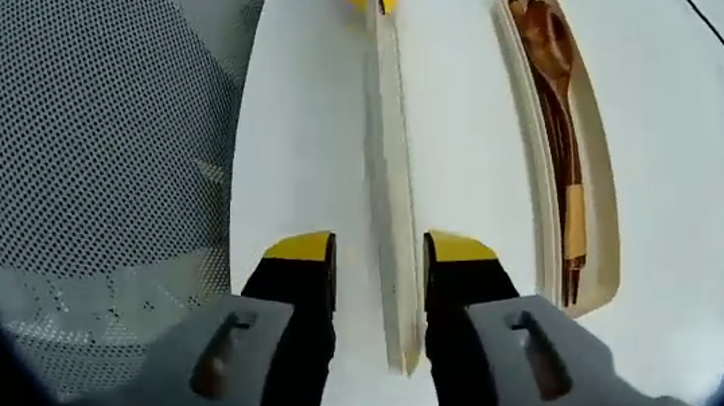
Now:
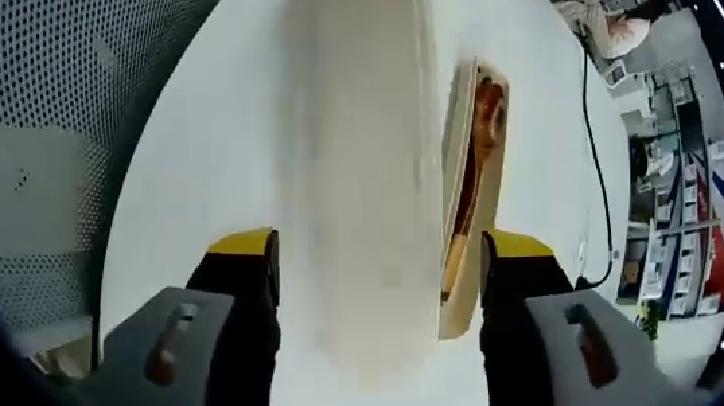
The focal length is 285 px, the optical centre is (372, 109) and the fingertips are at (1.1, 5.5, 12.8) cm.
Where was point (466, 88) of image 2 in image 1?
[506, 26]
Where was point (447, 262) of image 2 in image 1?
[564, 226]
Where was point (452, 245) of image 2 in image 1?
[566, 203]
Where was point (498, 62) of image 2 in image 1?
out of view
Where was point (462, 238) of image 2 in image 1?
[577, 189]
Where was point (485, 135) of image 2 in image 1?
[550, 59]
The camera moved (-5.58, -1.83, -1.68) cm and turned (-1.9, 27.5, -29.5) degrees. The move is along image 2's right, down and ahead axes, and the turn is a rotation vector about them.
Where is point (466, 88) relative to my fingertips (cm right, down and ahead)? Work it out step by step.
Match in image 1: (506, 26)
Lens distortion: too large to triangulate
Depth ≈ 23.9 cm
Right of the camera ≈ 8.2 cm
Down from the camera ≈ -1.8 cm
From the fingertips = (right, down, depth) - fingertips = (8.2, -1.8, 23.9) - (1.1, 5.5, 12.8) = (7.1, -7.3, 11.1) cm
Between the fingers? no
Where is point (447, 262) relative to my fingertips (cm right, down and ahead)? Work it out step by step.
Match in image 1: (564, 226)
Lens distortion: too large to triangulate
Depth ≈ 18.2 cm
Right of the camera ≈ 5.5 cm
Down from the camera ≈ 11.3 cm
From the fingertips = (right, down, depth) - fingertips = (5.5, 11.3, 18.2) - (1.1, 5.5, 12.8) = (4.4, 5.8, 5.4) cm
Between the fingers? no
